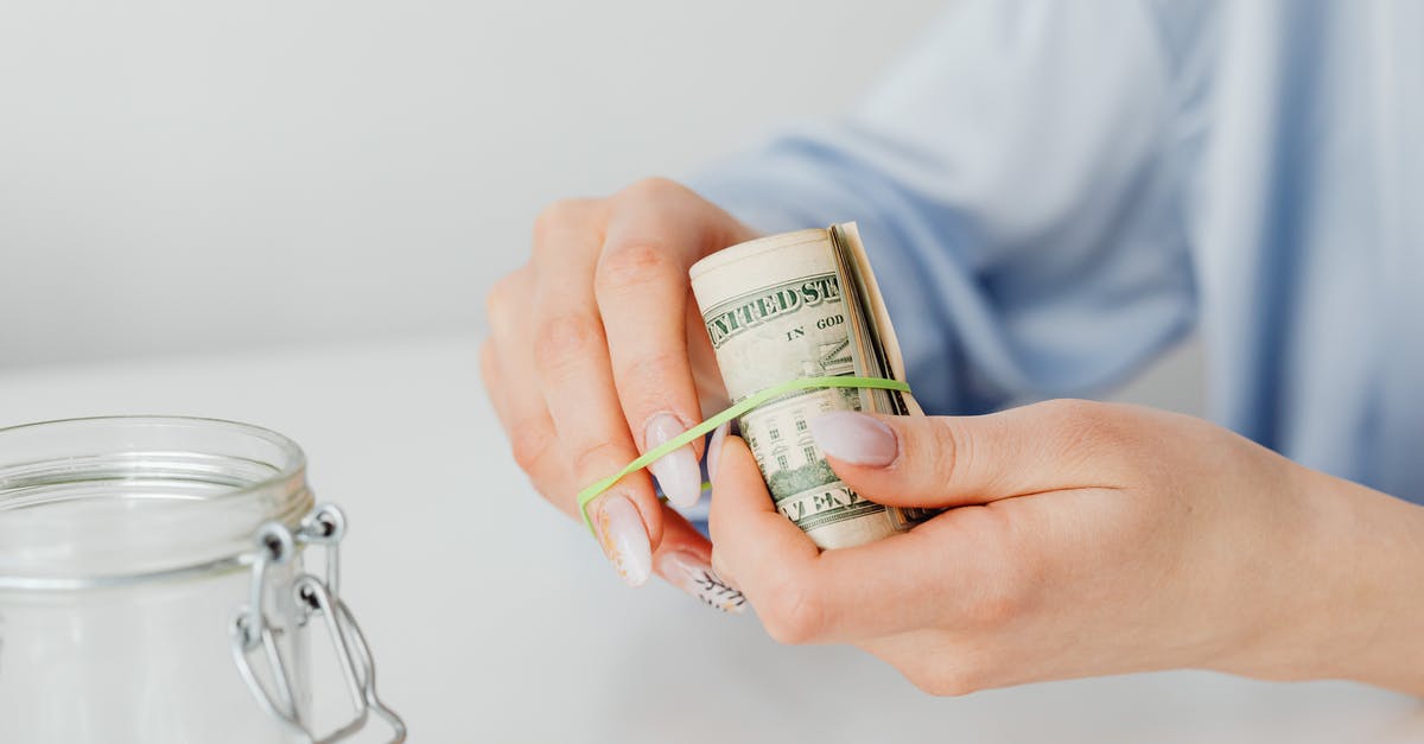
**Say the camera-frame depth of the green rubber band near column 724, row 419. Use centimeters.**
40.5 centimeters

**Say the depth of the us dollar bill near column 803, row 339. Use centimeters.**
40.4 centimeters

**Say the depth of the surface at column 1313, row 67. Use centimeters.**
60.5 centimeters

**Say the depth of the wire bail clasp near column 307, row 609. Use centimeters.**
35.9 centimeters

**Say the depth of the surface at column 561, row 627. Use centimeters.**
48.9 centimeters

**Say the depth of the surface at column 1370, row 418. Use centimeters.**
59.8 centimeters

